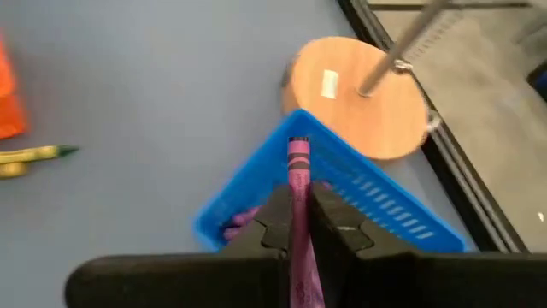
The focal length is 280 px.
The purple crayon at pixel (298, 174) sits 0.5 inches from the gripper's fingertips.
